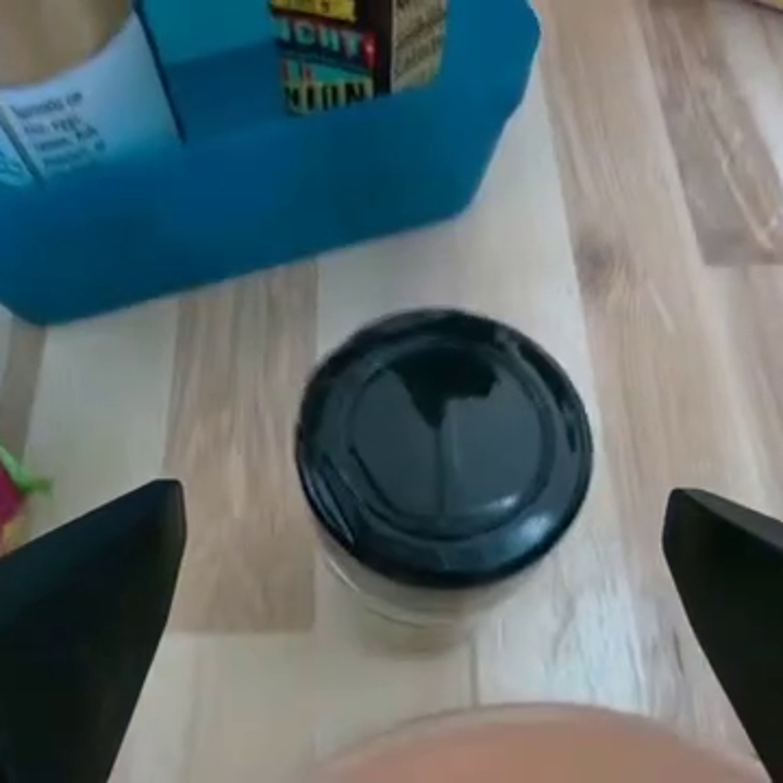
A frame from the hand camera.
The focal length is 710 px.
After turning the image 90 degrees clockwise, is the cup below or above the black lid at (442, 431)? Above
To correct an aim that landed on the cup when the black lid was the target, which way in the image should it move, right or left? Right
